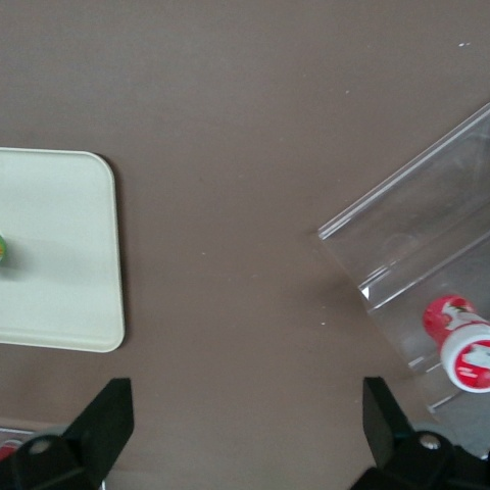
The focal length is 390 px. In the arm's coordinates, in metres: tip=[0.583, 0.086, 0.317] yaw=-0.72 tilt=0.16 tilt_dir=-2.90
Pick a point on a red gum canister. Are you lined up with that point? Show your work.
Red gum canister: pixel (471, 345)
Going straight down, the gripper lands at: (292, 218)
Gap right in the image ≈ 0.149 m
Gap up in the image ≈ -0.069 m
Image right, in the arm's axes = (cos(yaw), sin(yaw)) = (cos(-0.72), sin(-0.72)) = (0.752, -0.659)
Image up, in the arm's axes = (-sin(yaw), cos(yaw)) = (0.659, 0.752)
Move = gap right × image right + gap up × image up = 0.149 × (0.752, -0.659) + (-0.069) × (0.659, 0.752) = (0.067, -0.150) m
Target = tip + move = (0.583, 0.086) + (0.067, -0.150) = (0.650, -0.064) m
Length of the move = √(0.067² + (-0.150)²) = 0.164 m
Lined up (within 0.02 m)? 0.164 ≥ 0.02, so no
